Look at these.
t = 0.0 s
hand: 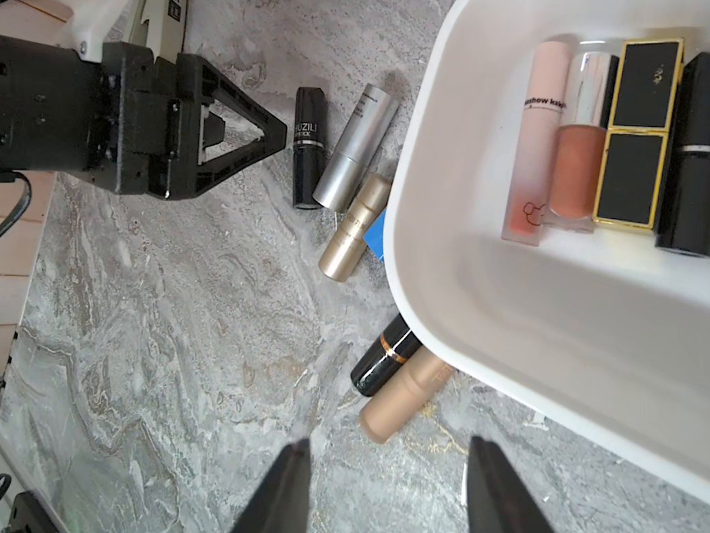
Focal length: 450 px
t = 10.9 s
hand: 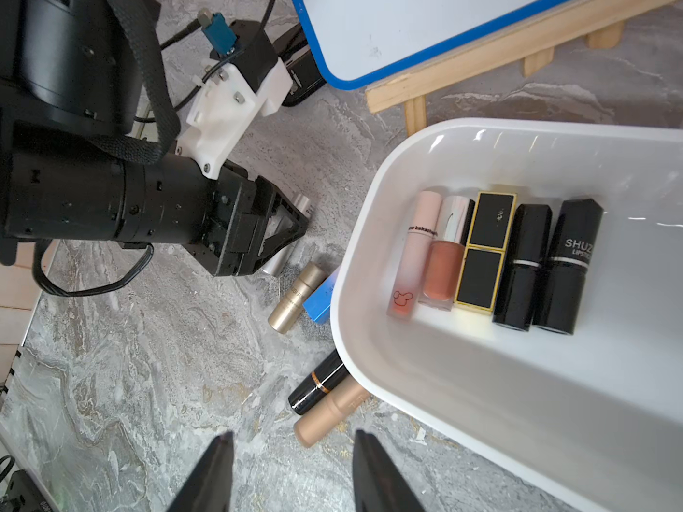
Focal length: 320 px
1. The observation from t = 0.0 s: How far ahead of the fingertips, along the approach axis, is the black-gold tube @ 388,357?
About 0.124 m along the axis.
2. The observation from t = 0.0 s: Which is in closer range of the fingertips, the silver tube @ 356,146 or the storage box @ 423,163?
the storage box
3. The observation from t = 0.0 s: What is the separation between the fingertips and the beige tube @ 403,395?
approx 0.146 m
